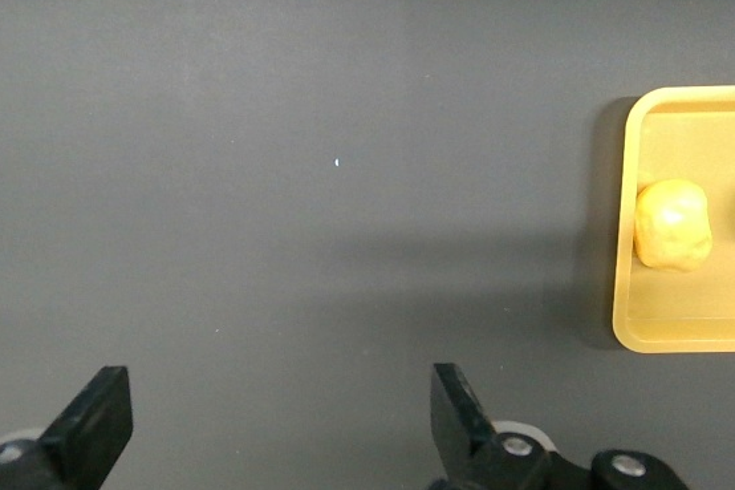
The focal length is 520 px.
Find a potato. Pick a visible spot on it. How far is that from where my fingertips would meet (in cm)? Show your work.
Where the fingertips would meet: pixel (282, 398), depth ≈ 16.4 cm
Potato: pixel (673, 223), depth ≈ 47.0 cm
Ahead = object depth − fingertip depth = 47.0 − 16.4 = 30.6 cm
Right of the fingertips ≈ 34.1 cm
Down from the fingertips ≈ -4.4 cm
Distance = √(ahead² + right² + down²) = √(30.6² + 34.1² + (-4.4)²) = 46.0 cm
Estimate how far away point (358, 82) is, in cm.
51.1
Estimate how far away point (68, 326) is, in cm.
55.4
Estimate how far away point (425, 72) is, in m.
0.51
